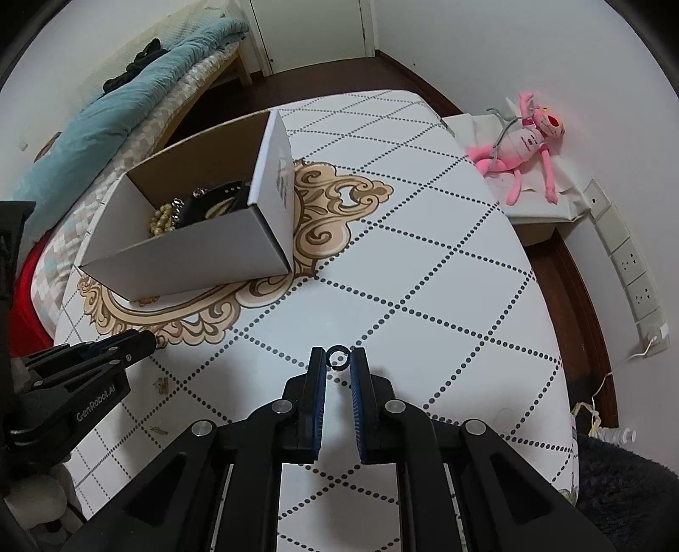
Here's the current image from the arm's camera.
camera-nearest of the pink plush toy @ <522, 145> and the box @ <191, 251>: box
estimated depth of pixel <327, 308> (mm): 169
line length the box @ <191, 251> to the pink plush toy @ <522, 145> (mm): 734
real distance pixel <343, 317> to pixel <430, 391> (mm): 71
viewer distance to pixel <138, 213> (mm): 211
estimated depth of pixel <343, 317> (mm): 165
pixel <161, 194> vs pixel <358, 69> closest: pixel <161, 194>
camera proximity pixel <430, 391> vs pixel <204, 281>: pixel <430, 391>
